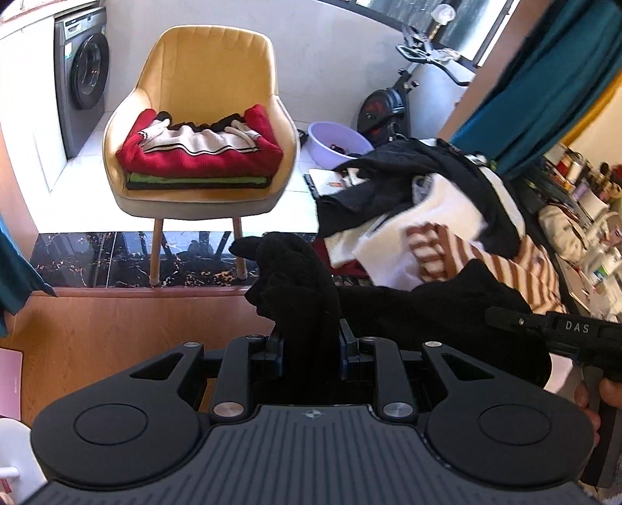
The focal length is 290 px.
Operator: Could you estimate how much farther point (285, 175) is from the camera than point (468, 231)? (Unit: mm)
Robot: 239
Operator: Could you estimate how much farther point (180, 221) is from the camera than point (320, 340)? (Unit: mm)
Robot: 1051
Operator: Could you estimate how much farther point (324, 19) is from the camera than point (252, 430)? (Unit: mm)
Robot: 1433
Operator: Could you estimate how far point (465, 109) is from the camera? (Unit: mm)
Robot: 832
